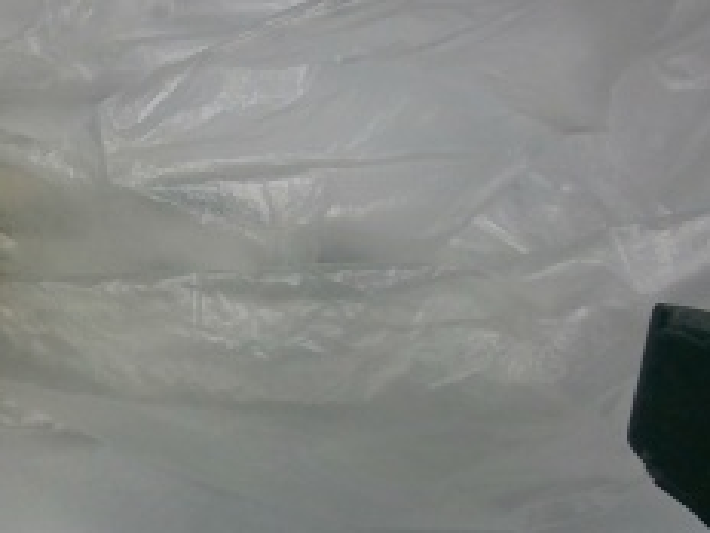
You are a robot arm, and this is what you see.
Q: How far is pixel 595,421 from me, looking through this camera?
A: Its depth is about 18.1 cm.
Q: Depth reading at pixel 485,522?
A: It's about 17.2 cm away.
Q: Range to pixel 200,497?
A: Approximately 17.0 cm.
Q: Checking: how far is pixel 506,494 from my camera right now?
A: Somewhere near 17.6 cm.
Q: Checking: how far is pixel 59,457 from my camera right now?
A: It's 17.2 cm away.
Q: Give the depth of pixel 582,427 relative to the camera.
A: 18.1 cm or so.
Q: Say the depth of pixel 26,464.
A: Looks like 17.0 cm.
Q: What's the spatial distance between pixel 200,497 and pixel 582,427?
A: Around 10.1 cm, point to point.
